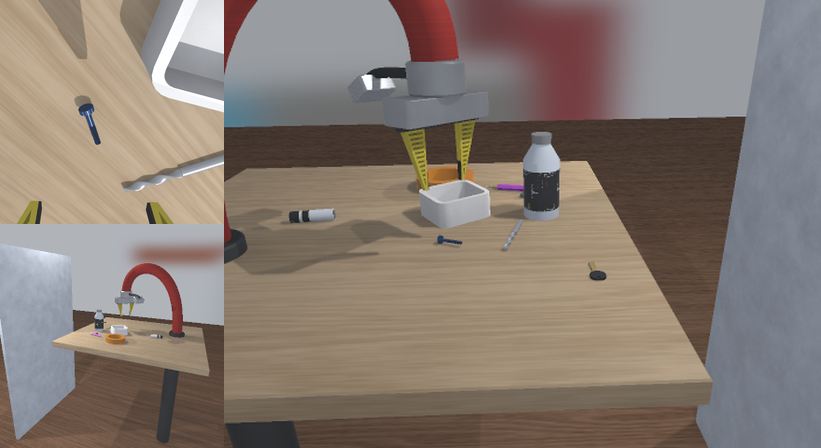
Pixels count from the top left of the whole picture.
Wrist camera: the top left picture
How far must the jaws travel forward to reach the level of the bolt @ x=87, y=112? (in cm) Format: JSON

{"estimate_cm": 7.6}

